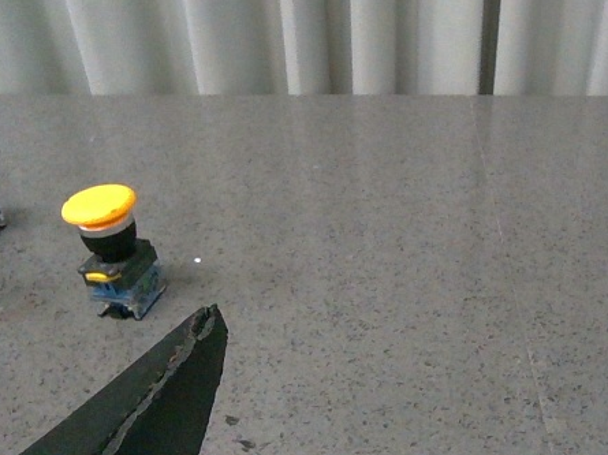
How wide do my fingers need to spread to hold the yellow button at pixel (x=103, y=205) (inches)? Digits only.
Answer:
1.5
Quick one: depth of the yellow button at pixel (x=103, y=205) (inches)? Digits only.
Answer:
11.9
